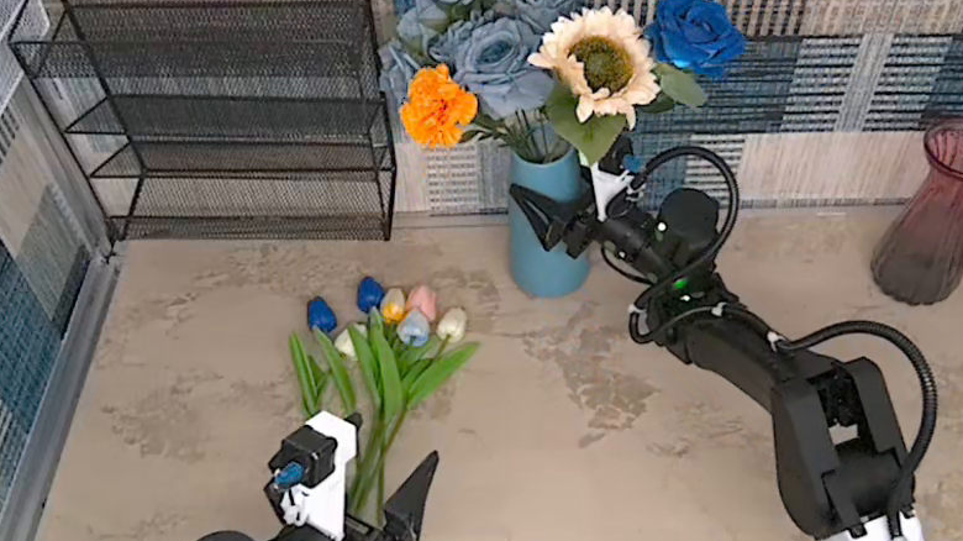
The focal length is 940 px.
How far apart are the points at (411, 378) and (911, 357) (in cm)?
54.8
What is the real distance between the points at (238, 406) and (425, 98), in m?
0.42
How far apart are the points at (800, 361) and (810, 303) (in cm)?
39.4
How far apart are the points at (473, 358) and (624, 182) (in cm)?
29.0
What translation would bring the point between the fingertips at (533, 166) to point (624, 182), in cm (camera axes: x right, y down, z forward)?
9.0, 3.1, -9.6
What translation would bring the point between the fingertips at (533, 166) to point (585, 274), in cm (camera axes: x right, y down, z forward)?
6.7, 11.6, 12.6
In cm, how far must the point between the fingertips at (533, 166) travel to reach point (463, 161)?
19.6
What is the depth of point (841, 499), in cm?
74.2
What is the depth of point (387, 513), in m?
0.69
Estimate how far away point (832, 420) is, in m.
0.80
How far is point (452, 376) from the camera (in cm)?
107.5
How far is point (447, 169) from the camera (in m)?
1.22
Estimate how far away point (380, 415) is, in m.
1.02
